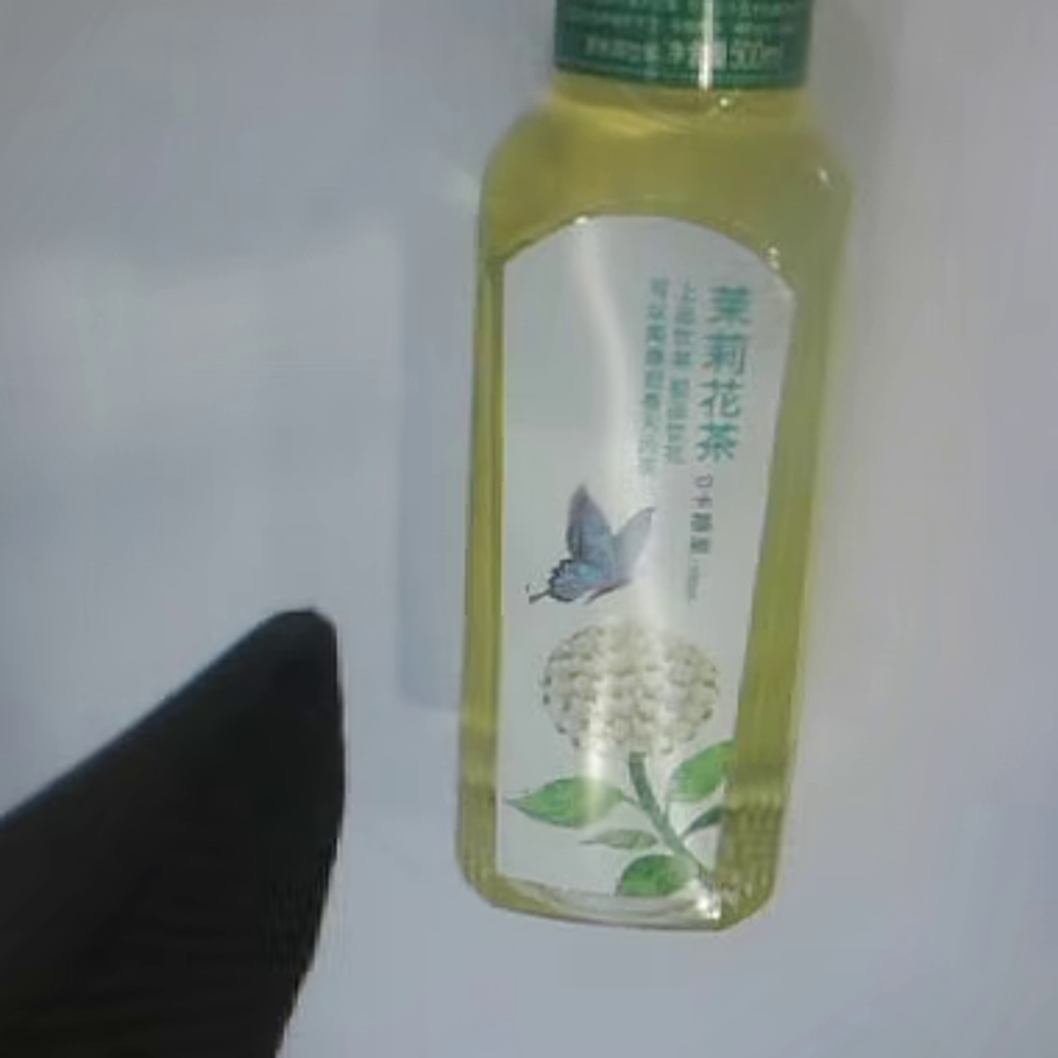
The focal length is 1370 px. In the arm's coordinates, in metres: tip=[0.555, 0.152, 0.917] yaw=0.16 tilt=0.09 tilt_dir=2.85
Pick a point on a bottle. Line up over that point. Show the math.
Bottle: at (666, 204)
Going straight down, the gripper lands at: (773, 362)
Gap right in the picture ~ -0.016 m
Gap up in the picture ~ 0.024 m
Picture right, in the arm's axes = (cos(yaw), sin(yaw)) = (cos(0.16), sin(0.16)) = (0.987, 0.159)
Picture up, in the arm's axes = (-sin(yaw), cos(yaw)) = (-0.159, 0.987)
Move = gap right * picture right + gap up * picture up = -0.016 * (0.987, 0.159) + 0.024 * (-0.159, 0.987) = (-0.020, 0.021) m
Target = tip + move = (0.555, 0.152) + (-0.020, 0.021) = (0.535, 0.173) m
Distance to move = sqrt((-0.020)**2 + 0.021**2) = 0.029 m
Lined up before moving (within 0.02 m)? 0.029 >= 0.02, so no
